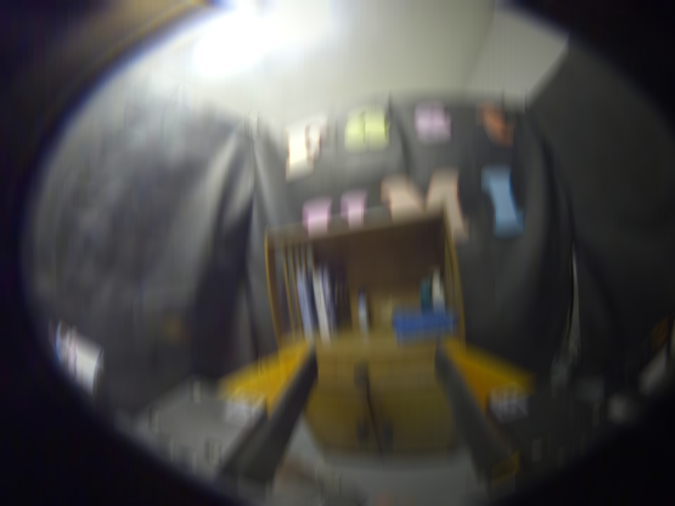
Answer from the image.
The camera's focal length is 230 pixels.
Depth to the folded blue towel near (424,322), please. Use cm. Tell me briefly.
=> About 56 cm.
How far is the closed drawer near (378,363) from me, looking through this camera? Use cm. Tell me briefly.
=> 53 cm from the camera.
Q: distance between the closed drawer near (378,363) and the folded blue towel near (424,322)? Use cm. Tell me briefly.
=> Estimated: 18 cm.
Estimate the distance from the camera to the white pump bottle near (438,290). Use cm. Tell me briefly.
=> Around 75 cm.
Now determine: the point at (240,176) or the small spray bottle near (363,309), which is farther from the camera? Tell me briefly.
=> The point at (240,176), I'd say.
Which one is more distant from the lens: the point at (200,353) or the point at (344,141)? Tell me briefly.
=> Looks like the point at (344,141).
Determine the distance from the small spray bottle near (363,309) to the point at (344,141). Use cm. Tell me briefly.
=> Straight line: 95 cm.
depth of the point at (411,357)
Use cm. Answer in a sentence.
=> The depth is 50 cm.
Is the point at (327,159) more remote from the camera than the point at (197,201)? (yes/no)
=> Yes
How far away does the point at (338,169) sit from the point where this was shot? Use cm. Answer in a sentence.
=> The point at (338,169) sits about 107 cm away.
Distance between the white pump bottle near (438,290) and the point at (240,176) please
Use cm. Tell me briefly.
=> Somewhere around 112 cm.
